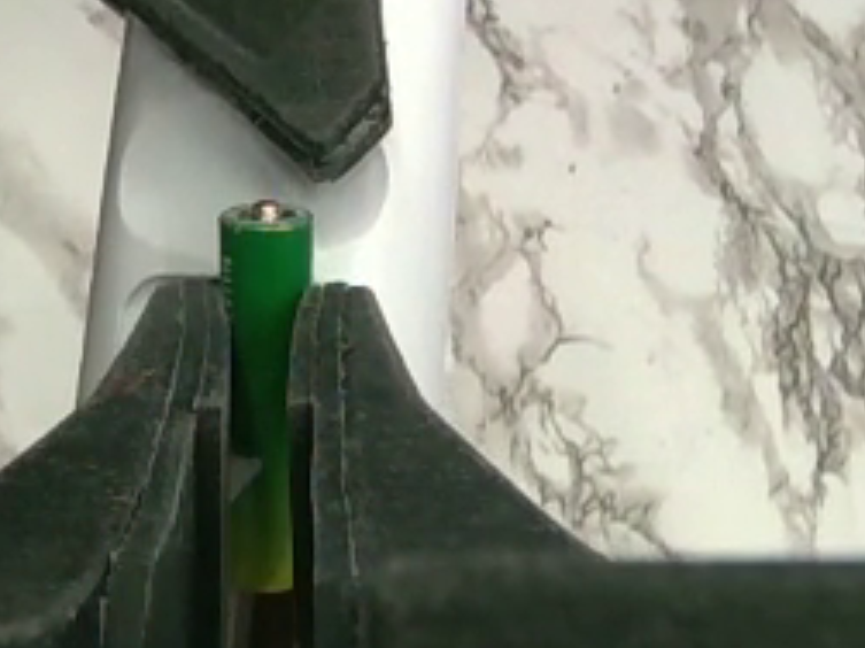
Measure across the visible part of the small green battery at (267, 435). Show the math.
True size ~ 4.0 cm
Edges: (267, 201), (267, 591)
Size in pixels = 591 - 201 = 390 px
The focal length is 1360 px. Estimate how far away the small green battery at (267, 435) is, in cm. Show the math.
Depth = focal length * true size / size in pixels = 1360 * 4.0 / 390 = 13.9 cm
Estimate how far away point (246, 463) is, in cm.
13.8
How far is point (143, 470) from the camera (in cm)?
9.3
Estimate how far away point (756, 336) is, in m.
0.502
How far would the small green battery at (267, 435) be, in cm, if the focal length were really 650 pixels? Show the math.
Depth = focal length * true size / size in pixels = 650 * 4.0 / 390 = 6.7 cm
